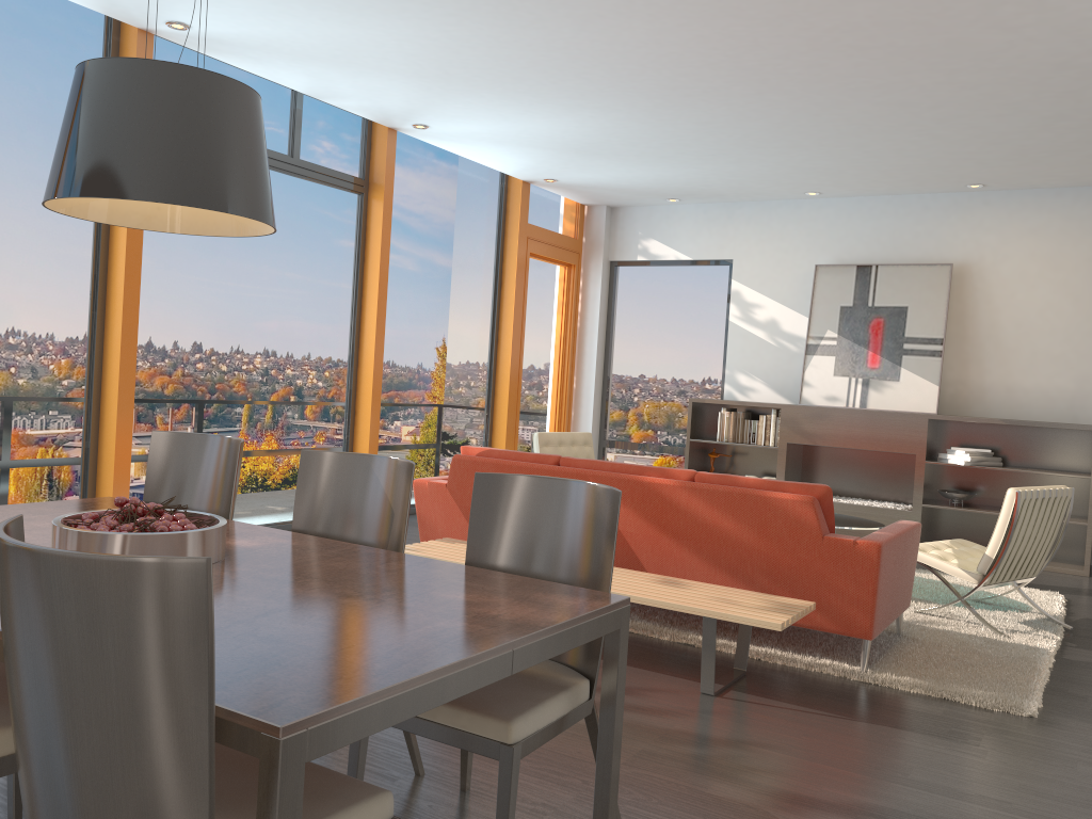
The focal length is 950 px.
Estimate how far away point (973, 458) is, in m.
7.885
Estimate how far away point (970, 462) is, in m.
7.885
